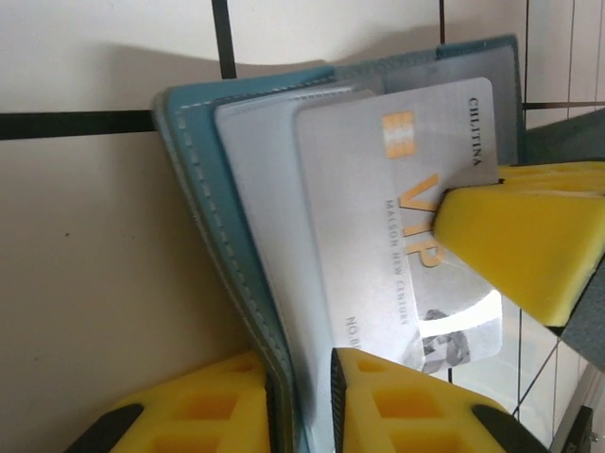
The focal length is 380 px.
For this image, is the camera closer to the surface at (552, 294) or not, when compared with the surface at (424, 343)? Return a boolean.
True

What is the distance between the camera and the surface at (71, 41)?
About 0.061 m.

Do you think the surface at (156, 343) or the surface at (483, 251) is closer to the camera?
The surface at (156, 343) sits closer.

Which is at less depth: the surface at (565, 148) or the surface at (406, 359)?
The surface at (406, 359) is in front.

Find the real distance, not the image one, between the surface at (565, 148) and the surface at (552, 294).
My estimate is 0.079 m.

